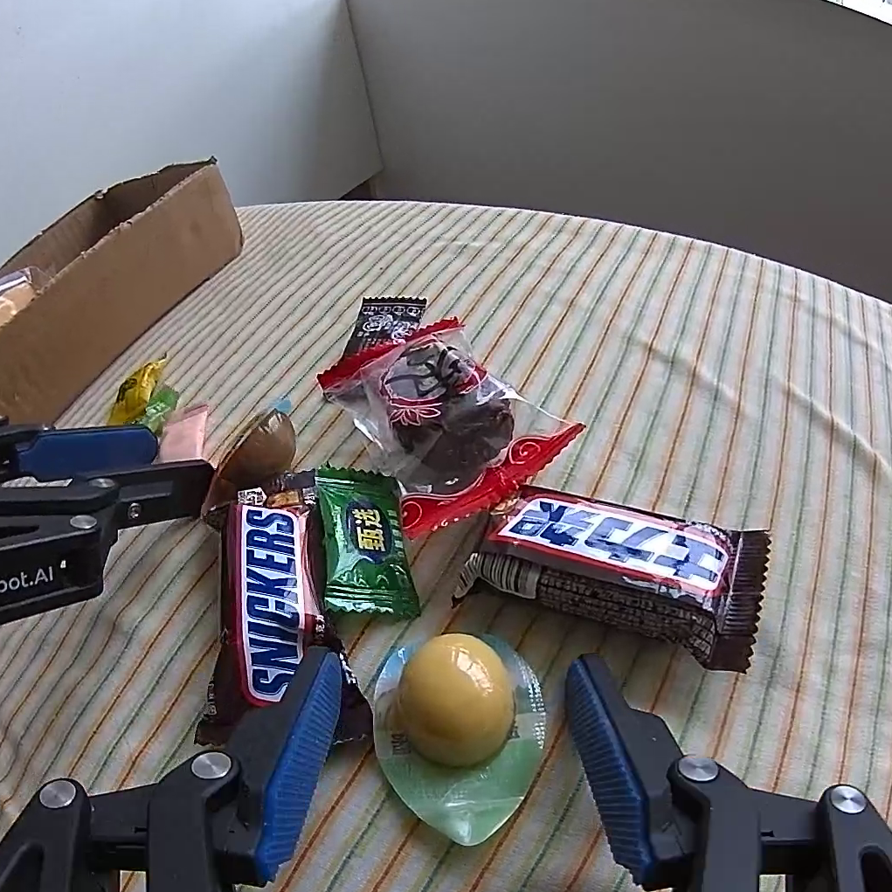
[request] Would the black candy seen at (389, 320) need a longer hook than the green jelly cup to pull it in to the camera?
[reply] yes
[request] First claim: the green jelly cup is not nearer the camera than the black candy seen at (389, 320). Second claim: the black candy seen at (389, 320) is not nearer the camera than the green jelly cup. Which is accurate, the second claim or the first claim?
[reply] the second claim
